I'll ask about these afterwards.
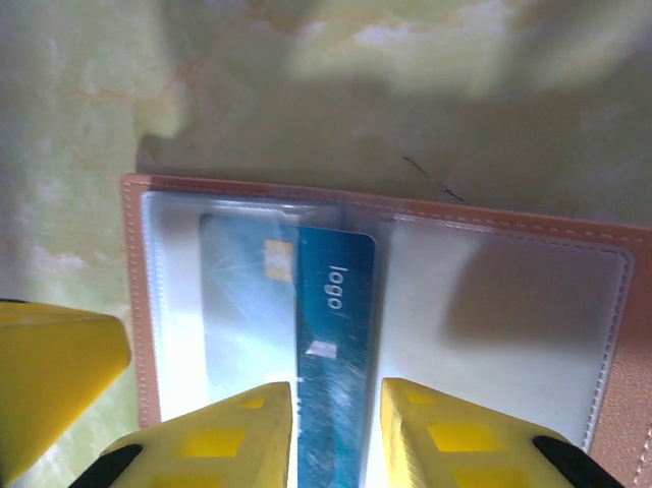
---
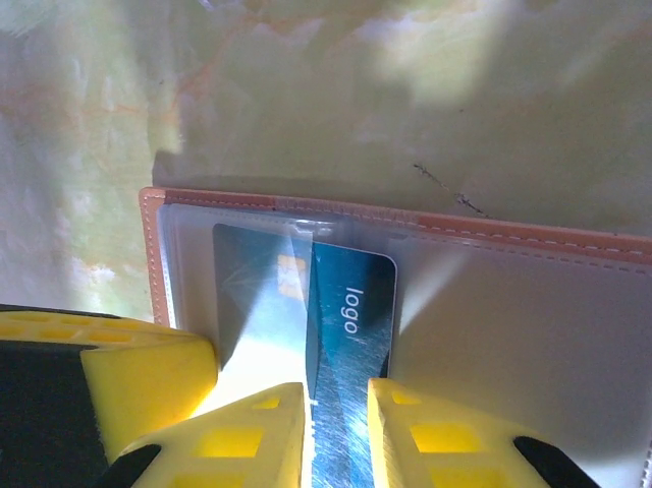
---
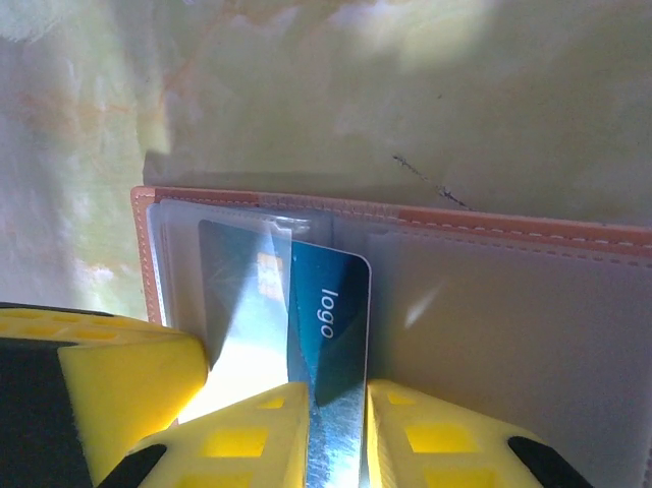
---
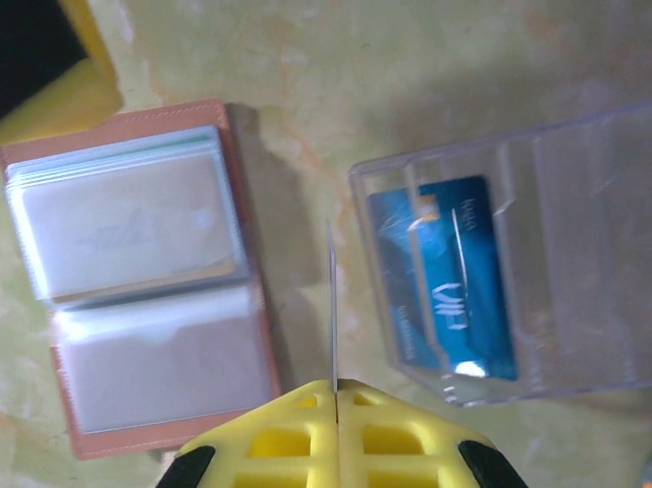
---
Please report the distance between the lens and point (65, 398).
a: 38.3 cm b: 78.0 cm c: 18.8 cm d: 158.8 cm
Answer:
c
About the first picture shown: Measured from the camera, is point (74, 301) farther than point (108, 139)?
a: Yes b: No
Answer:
a
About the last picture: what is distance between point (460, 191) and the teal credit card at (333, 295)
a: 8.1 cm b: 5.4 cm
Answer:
a
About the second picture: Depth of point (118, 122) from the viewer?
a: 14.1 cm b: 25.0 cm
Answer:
a
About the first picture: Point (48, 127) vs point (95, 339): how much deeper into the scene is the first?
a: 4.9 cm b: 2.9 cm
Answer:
a
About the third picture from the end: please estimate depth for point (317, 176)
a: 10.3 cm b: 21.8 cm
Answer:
a
